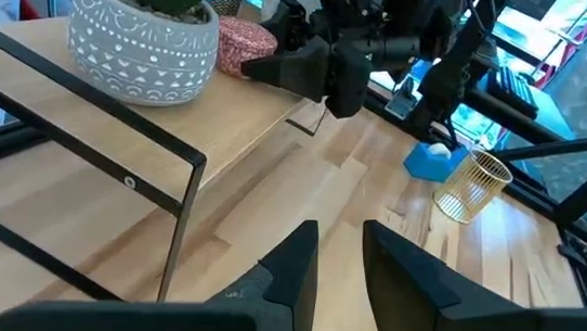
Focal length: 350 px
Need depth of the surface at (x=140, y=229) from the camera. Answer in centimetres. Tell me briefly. That's 35.0 centimetres.
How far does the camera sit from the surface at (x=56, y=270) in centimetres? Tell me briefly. It's about 29.3 centimetres away.
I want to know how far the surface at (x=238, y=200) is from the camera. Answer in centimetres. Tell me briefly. Approximately 42.4 centimetres.
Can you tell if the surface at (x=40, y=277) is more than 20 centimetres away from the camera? Yes
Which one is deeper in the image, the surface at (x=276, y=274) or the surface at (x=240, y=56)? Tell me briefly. Farther: the surface at (x=240, y=56)
